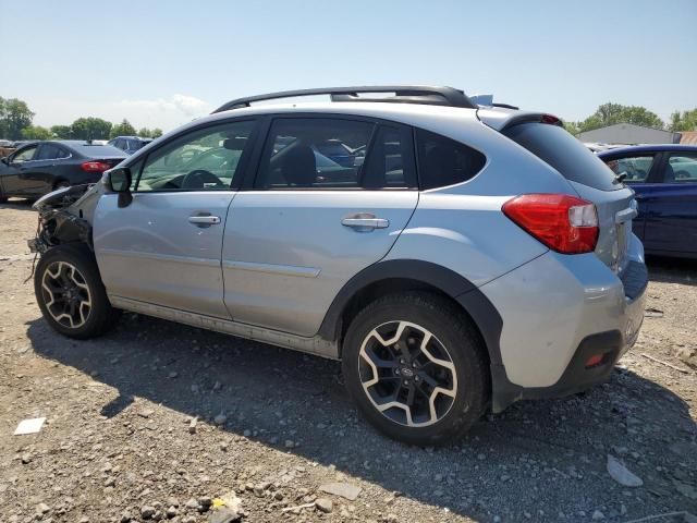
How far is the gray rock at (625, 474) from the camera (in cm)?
246.7
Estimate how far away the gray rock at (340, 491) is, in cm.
240.8
